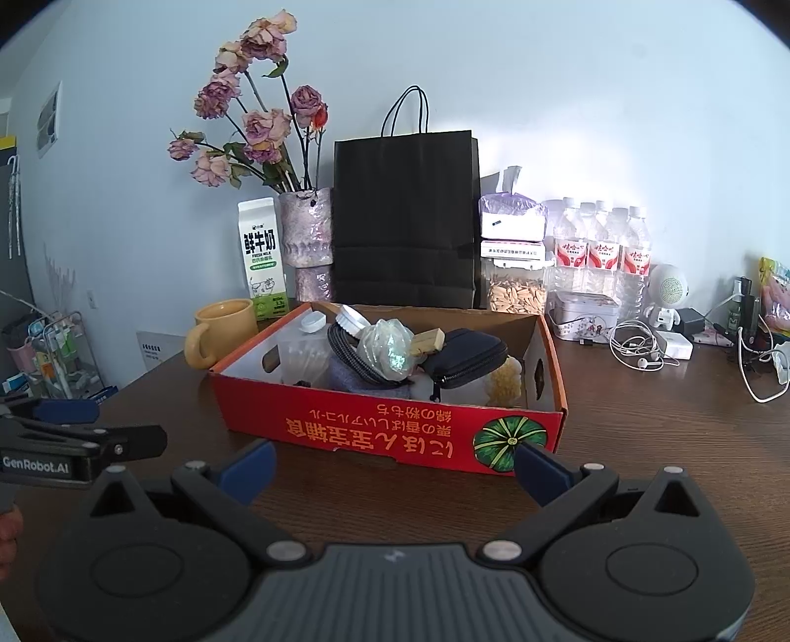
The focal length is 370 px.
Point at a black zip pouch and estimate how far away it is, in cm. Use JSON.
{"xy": [470, 355], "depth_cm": 30.3}
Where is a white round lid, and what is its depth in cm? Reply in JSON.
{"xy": [314, 322], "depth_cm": 38.3}
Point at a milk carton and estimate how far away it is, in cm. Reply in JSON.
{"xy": [259, 237], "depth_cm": 62.5}
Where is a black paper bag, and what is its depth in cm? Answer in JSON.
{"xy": [407, 194], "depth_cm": 57.2}
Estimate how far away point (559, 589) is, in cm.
4.3
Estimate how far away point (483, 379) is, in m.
0.35
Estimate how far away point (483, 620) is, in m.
0.04
